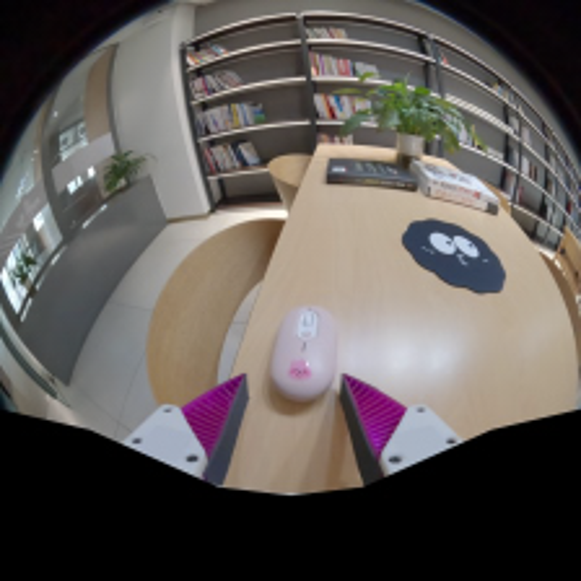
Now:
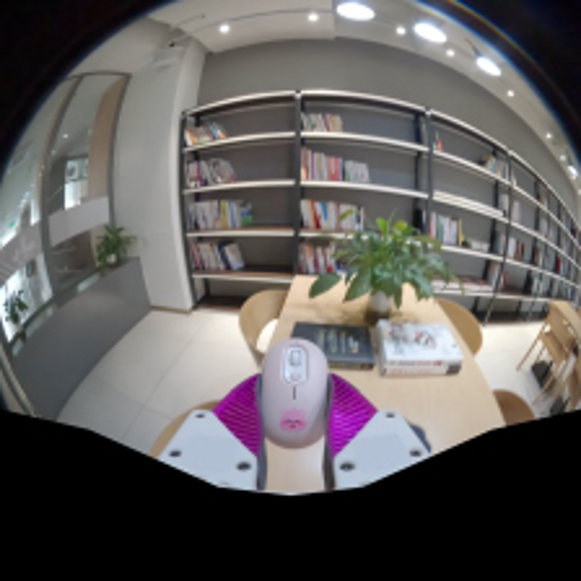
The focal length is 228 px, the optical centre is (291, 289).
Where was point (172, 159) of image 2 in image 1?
[176, 80]
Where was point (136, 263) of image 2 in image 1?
[147, 181]
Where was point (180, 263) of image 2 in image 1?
[193, 168]
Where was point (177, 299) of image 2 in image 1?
[194, 205]
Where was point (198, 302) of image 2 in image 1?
[215, 205]
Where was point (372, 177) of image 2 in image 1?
[382, 76]
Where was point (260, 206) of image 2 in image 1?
[272, 106]
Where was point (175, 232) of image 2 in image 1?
[185, 139]
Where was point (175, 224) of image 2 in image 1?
[185, 132]
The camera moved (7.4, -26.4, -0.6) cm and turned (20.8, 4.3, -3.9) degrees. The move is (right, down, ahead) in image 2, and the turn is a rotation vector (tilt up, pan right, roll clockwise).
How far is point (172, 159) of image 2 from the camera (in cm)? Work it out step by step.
Same point in image 1: (176, 80)
Lens distortion: too large to triangulate
Estimated depth ≈ 162.8 cm
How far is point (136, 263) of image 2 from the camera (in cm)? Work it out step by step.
Same point in image 1: (147, 181)
Lens distortion: too large to triangulate
Estimated depth ≈ 204.5 cm
